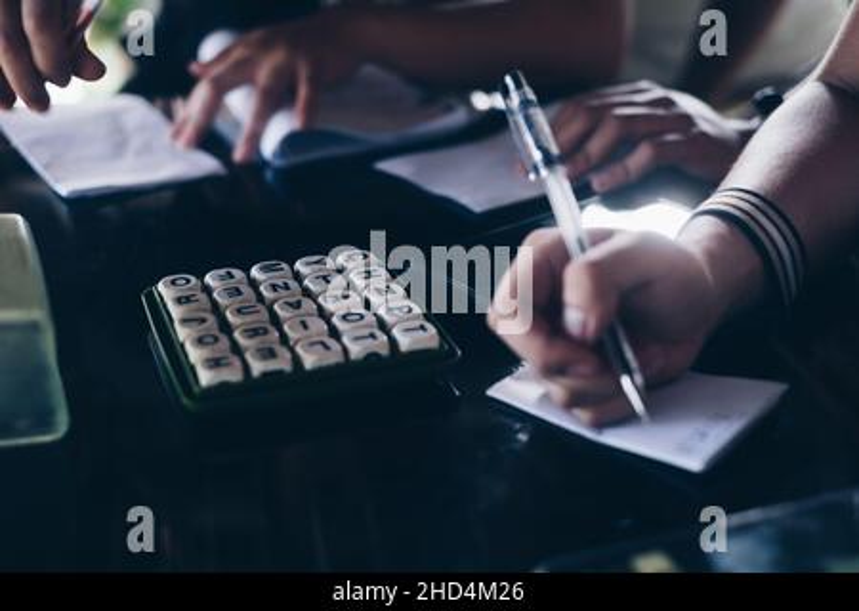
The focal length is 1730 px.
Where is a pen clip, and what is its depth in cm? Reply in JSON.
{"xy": [529, 126], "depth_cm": 65.5}
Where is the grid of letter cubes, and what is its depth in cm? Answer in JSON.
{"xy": [293, 317], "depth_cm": 60.8}
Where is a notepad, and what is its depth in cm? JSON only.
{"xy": [670, 424], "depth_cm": 57.6}
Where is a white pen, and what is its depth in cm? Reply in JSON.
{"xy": [565, 214], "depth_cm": 61.1}
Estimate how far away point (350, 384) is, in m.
0.587
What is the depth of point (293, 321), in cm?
60.4
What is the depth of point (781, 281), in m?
0.646
